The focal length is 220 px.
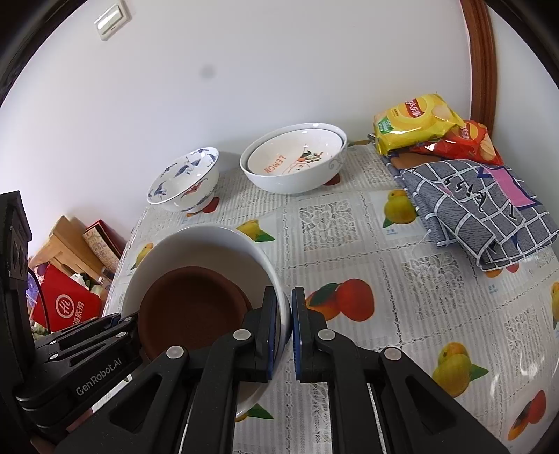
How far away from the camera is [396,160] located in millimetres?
342

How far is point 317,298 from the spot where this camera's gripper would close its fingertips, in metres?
0.128

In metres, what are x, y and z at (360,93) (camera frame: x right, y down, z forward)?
(0.166, -0.315, 0.369)

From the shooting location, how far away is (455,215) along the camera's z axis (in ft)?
0.622

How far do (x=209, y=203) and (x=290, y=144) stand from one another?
21.3cm

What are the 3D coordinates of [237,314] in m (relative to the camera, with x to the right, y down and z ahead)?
(-0.026, 0.043, 0.114)

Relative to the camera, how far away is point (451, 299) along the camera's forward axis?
0.189 metres

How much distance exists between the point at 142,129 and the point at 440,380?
0.718m

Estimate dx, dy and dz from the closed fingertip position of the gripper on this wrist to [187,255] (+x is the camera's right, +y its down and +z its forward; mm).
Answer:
(-70, -24, 14)

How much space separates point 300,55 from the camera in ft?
1.033

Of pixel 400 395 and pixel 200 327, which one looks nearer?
pixel 400 395

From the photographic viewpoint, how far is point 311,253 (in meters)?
0.287

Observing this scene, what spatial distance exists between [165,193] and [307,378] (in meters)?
0.488

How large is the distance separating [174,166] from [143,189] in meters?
0.182

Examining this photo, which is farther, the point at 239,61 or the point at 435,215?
the point at 239,61

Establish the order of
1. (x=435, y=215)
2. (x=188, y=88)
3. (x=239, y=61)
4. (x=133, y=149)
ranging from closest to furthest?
(x=435, y=215) < (x=239, y=61) < (x=188, y=88) < (x=133, y=149)

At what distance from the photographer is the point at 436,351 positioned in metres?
0.162

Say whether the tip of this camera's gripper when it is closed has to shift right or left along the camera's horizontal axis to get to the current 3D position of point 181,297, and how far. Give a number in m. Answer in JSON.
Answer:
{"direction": "left", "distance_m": 0.065}

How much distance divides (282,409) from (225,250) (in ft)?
0.587

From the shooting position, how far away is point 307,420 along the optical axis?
16.0 centimetres

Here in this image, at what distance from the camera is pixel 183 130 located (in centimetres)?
42.5

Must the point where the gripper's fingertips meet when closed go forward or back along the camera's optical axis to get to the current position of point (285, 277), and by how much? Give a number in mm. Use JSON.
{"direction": "forward", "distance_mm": 146}

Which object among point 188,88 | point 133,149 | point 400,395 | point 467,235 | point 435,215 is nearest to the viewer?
point 400,395

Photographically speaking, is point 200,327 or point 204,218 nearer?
point 200,327

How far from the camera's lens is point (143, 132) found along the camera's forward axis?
0.411 metres

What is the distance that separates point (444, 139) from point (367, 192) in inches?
8.13

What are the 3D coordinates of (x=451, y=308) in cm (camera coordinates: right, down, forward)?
(19.4, 8.1, 18.3)
